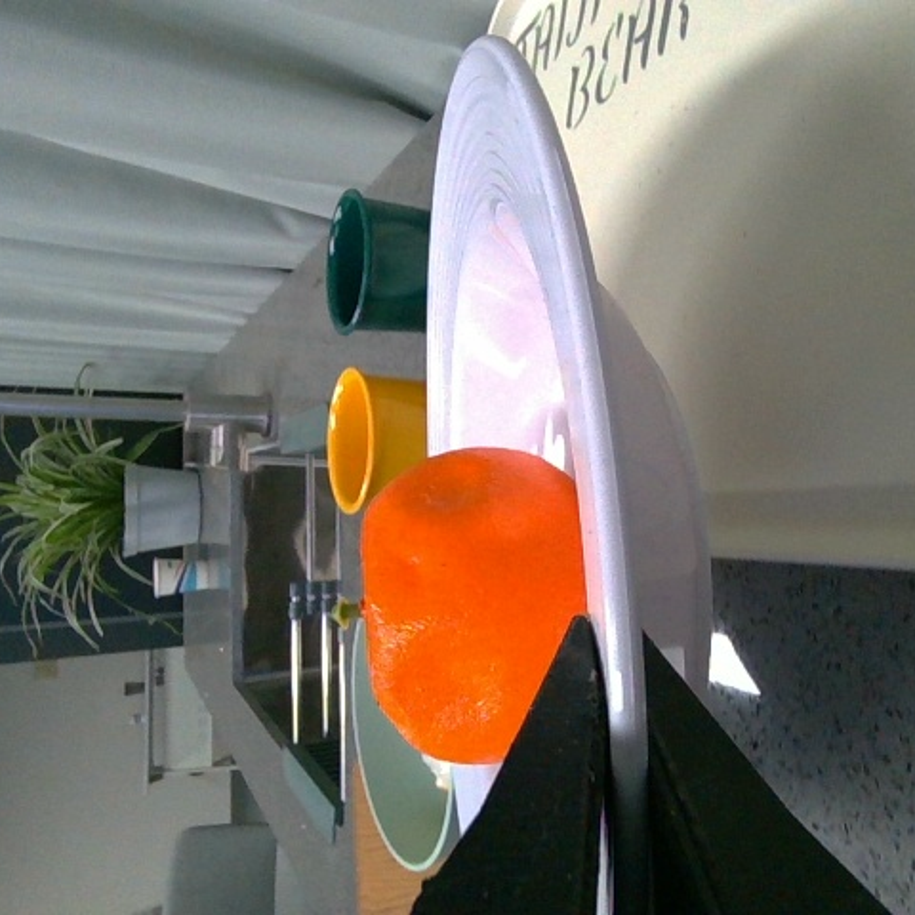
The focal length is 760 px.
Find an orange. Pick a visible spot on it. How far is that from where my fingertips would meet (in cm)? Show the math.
Where the fingertips would meet: pixel (579, 637), depth ≈ 10.0 cm
Orange: pixel (473, 582), depth ≈ 14.2 cm
Ahead = object depth - fingertip depth = 14.2 - 10.0 = 4.2 cm
Right of the fingertips ≈ -1.6 cm
Down from the fingertips ≈ -0.1 cm
Total distance = √(ahead² + right² + down²) = √(4.2² + (-1.6)² + (-0.1)²) = 4.5 cm
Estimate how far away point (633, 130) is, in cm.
28.8
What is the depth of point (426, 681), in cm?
14.3
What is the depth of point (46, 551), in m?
1.280
